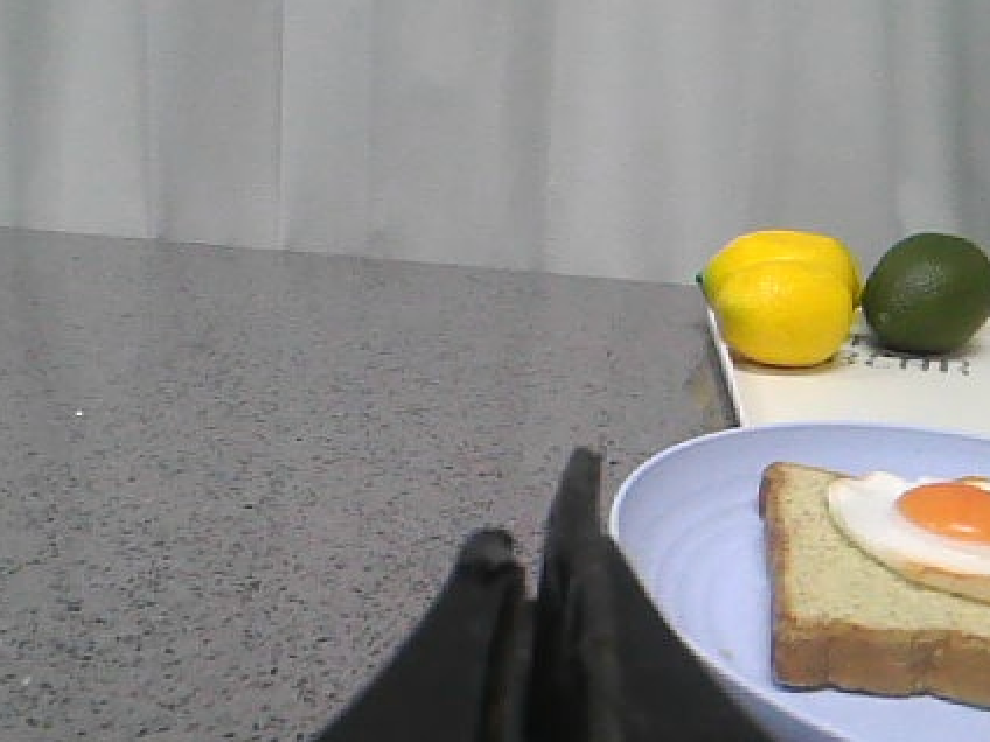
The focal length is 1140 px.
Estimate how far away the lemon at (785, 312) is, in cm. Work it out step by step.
Real span ≈ 7.1 cm
Endpoints: (715, 312), (853, 312)
Span in pixels = 853 − 715 = 138 px
Distance = focal length × real span / span in pixels = 1140 × 7.1 / 138 = 58.7 cm
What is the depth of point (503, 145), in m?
0.771
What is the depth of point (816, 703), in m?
0.301
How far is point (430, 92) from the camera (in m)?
0.759
